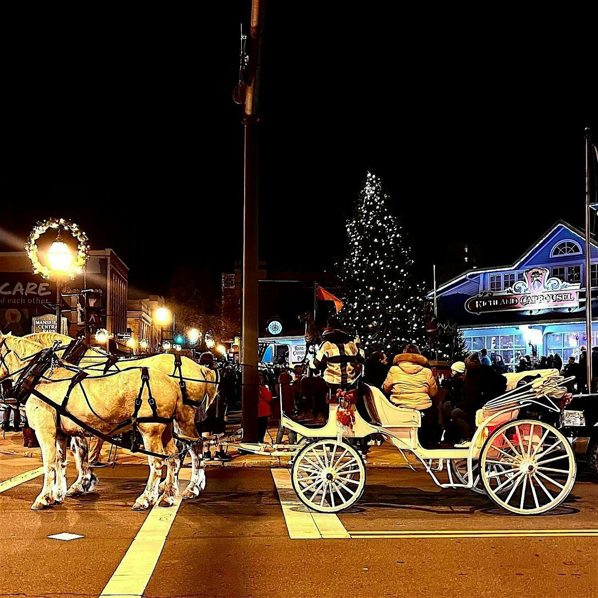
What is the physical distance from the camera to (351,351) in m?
10.4

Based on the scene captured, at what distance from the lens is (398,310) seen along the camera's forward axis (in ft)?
114

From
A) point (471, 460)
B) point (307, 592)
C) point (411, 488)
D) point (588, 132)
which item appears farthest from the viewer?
point (588, 132)

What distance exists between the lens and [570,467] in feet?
30.6

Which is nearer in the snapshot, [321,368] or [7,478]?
[321,368]

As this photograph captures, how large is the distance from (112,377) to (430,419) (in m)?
4.31

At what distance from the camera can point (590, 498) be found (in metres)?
10.7

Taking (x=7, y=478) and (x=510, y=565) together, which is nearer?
(x=510, y=565)

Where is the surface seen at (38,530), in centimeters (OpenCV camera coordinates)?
(-288, 256, 855)

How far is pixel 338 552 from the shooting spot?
759 centimetres

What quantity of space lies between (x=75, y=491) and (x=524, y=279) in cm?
3176

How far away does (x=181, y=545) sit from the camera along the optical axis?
7969 mm

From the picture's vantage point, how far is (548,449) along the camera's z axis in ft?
31.1

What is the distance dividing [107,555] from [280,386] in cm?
419

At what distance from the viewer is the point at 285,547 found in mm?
7805

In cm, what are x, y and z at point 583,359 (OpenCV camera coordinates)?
(785, 167, 2131)

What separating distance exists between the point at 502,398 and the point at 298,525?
314cm

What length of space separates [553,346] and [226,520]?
30905 mm

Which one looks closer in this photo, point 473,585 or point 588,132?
point 473,585

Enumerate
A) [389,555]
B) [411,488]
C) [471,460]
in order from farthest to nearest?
[411,488] → [471,460] → [389,555]

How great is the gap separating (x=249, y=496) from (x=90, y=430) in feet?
8.00

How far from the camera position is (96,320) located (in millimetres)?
15656

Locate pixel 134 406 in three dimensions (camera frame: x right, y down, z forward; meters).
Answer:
(-2.20, 1.43, 10.32)
